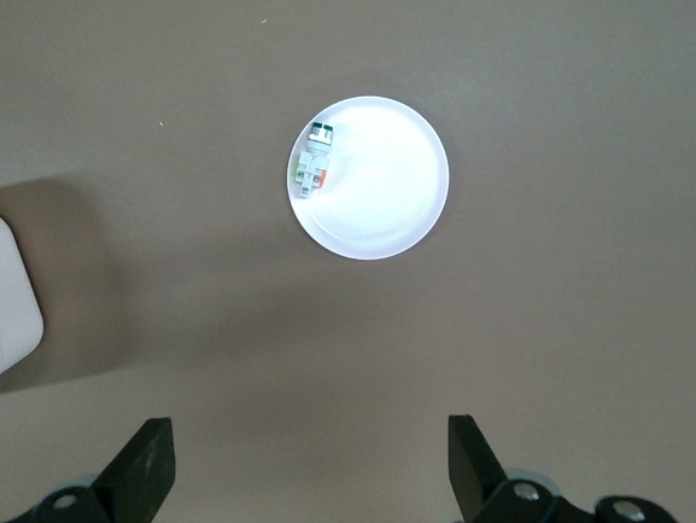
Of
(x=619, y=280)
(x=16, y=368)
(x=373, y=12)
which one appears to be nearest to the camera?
(x=373, y=12)

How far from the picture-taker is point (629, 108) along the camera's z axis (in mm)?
526

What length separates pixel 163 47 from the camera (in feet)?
1.73

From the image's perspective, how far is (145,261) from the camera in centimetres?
58.0

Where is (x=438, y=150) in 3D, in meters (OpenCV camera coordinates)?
(0.103, -0.127, 0.533)

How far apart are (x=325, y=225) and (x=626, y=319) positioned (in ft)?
1.27

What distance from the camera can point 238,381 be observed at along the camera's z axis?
0.61m

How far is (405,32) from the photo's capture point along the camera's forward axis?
516 mm

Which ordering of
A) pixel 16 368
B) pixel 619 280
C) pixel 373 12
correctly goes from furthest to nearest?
pixel 16 368 > pixel 619 280 > pixel 373 12

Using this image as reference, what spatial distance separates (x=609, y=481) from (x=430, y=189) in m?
0.46

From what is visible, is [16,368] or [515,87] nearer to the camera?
[515,87]

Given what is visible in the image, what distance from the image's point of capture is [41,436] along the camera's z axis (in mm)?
634

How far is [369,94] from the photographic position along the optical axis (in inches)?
20.95

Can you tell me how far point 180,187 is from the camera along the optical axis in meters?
0.56

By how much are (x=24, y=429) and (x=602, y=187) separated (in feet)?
2.66

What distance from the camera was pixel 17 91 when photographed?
0.54m

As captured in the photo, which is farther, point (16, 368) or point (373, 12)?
point (16, 368)

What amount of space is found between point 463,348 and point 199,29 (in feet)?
1.62

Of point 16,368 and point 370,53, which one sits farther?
point 16,368

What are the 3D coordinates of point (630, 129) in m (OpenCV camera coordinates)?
(0.322, -0.150, 0.531)

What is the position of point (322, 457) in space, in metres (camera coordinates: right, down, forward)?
(-0.034, 0.263, 0.628)

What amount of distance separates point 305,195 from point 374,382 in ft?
0.84

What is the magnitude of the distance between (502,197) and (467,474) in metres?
0.47
